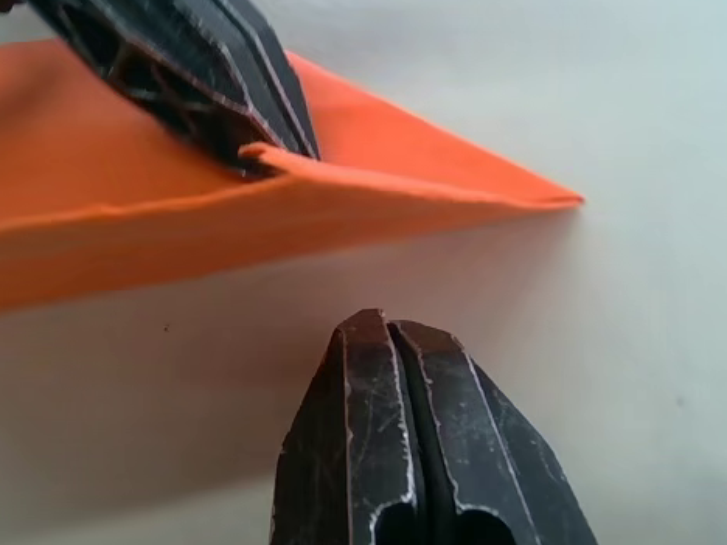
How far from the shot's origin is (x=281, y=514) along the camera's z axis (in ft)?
0.203

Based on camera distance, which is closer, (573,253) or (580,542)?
(580,542)

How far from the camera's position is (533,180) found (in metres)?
0.126

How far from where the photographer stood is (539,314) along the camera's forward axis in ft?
0.374

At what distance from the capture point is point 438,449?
6.4cm

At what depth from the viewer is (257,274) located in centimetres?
11.2

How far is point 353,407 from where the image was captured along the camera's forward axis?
68mm

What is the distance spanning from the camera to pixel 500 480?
0.062 metres

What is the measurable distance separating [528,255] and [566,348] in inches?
0.77

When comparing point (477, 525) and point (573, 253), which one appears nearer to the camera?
point (477, 525)

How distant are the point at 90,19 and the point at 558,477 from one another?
101 mm

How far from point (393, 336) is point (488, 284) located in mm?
37

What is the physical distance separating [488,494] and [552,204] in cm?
7.6

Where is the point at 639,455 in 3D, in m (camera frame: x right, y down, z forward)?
(0.046, 0.030, 0.101)

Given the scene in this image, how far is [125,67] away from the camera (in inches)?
4.04

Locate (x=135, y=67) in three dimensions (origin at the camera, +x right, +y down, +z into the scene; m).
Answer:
(-0.039, -0.035, 0.102)

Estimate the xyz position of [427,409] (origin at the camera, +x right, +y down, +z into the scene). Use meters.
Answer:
(0.007, 0.015, 0.069)

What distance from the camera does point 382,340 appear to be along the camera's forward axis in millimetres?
82

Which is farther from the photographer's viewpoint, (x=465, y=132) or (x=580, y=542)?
(x=465, y=132)
